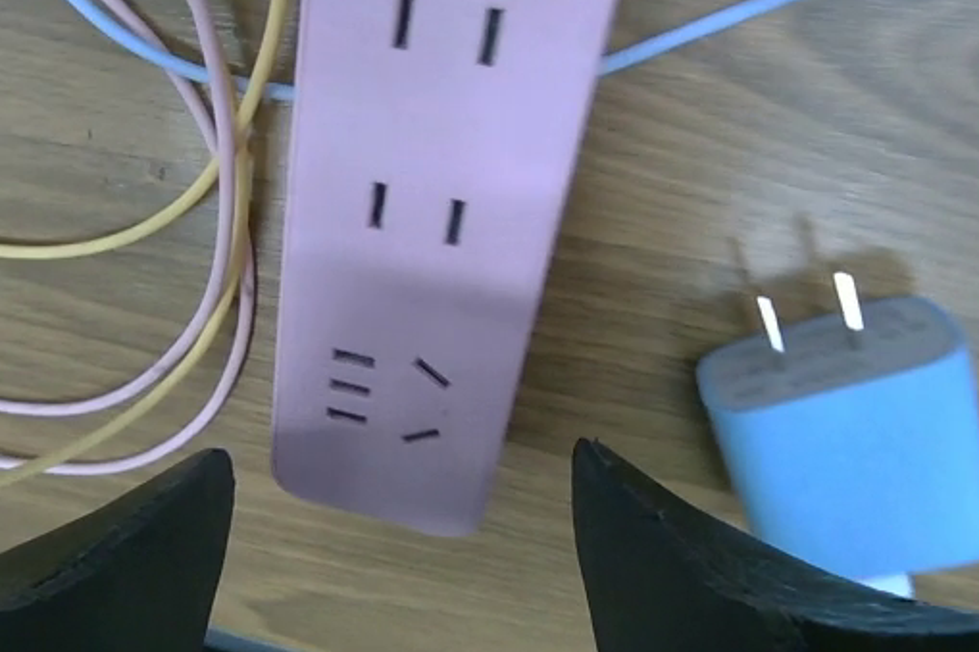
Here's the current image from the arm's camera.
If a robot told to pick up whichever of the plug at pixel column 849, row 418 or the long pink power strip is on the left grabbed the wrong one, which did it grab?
the plug
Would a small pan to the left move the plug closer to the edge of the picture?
yes
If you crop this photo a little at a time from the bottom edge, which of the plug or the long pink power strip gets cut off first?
the plug
